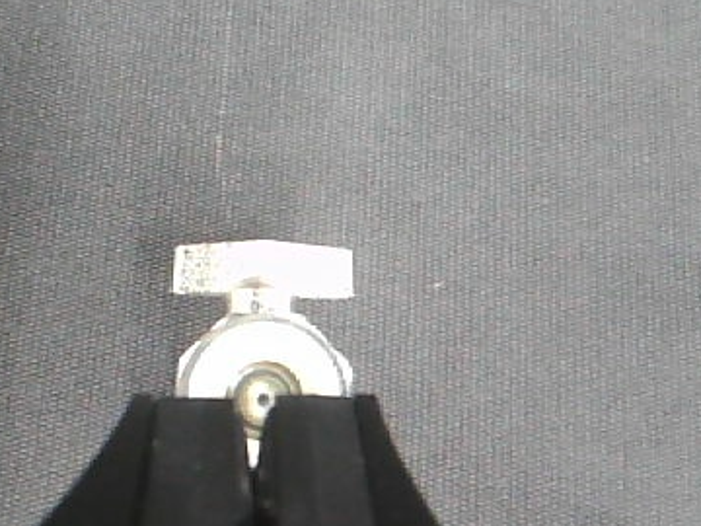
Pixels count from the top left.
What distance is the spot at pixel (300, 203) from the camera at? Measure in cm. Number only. 28.4
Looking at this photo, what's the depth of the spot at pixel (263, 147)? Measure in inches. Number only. 11.3
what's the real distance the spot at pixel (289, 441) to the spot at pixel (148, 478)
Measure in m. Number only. 0.014
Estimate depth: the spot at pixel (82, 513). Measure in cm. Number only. 8.4
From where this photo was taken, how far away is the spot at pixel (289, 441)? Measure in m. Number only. 0.095
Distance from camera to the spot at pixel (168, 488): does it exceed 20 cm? no
